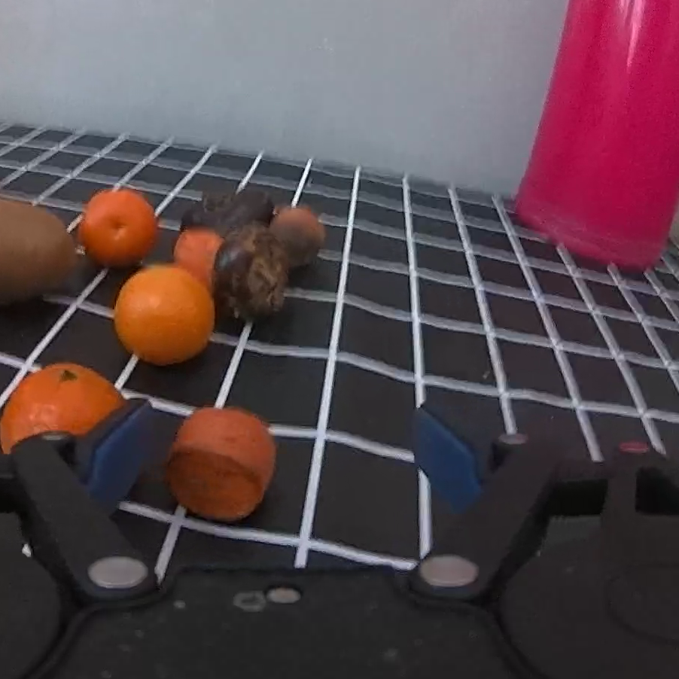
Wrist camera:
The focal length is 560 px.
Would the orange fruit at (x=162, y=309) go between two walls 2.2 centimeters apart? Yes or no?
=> No.
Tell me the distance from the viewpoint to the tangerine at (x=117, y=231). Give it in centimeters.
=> 25.4 centimeters.
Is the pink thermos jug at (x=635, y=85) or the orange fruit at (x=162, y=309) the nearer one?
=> The orange fruit.
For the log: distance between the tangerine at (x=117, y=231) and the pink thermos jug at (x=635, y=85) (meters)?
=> 0.340 meters.
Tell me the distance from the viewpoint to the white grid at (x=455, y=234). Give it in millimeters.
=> 363 millimeters.
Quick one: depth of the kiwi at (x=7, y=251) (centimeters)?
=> 21.2 centimeters.
